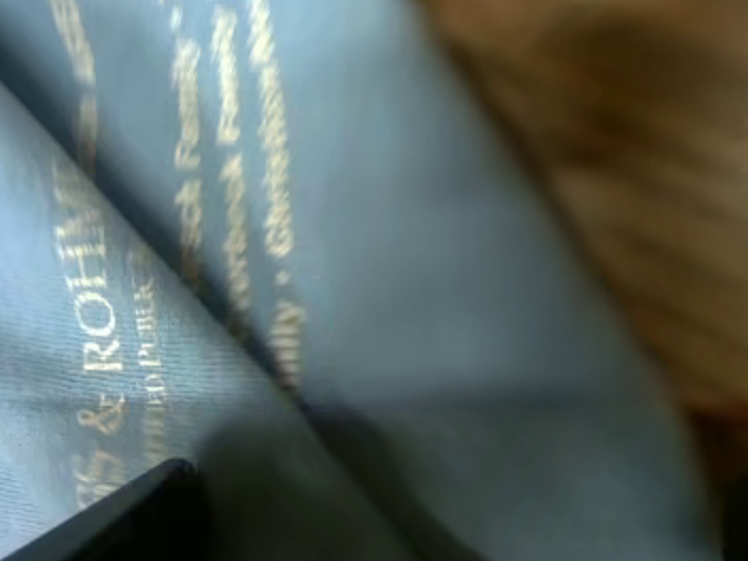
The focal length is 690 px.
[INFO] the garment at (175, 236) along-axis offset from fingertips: 2.8 centimetres
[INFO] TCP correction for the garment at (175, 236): 4.6 centimetres to the left and 2.7 centimetres up
